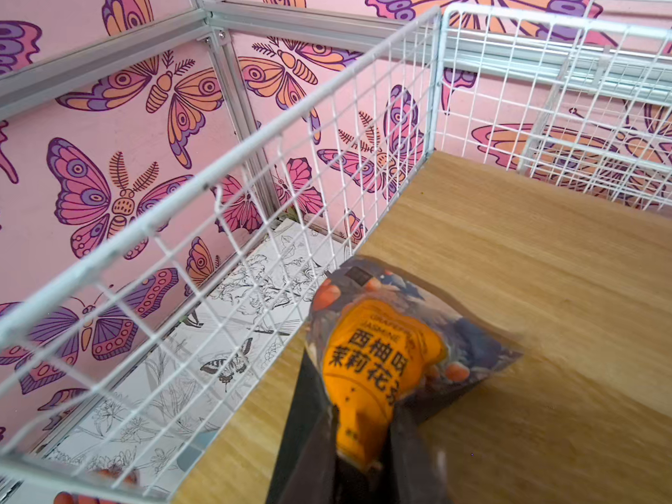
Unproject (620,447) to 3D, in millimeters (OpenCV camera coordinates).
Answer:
(82, 52, 87)

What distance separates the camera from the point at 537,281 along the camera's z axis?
0.124 metres

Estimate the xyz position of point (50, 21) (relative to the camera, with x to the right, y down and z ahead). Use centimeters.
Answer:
(-33.5, -25.5, 40.6)

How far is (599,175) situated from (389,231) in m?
0.369

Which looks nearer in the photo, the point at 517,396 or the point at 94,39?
the point at 517,396

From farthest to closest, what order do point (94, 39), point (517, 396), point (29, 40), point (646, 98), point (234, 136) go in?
point (234, 136) → point (94, 39) → point (29, 40) → point (646, 98) → point (517, 396)

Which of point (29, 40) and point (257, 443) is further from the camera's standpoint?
point (29, 40)

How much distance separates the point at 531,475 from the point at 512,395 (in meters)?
0.020

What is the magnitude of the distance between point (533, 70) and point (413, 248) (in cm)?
29.6

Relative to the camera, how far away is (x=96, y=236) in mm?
533

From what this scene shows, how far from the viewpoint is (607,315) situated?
112mm

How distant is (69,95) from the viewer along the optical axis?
0.444 meters

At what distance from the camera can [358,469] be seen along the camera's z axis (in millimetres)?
69

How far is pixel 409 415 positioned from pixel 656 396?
3.21 inches

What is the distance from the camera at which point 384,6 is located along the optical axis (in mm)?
384

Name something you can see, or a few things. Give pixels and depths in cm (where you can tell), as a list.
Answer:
- orange-label tea bag (385, 352)
- shelf (582, 336): 10.8 cm

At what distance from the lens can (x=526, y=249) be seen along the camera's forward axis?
135 mm

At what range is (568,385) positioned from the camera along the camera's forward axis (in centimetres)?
9.8
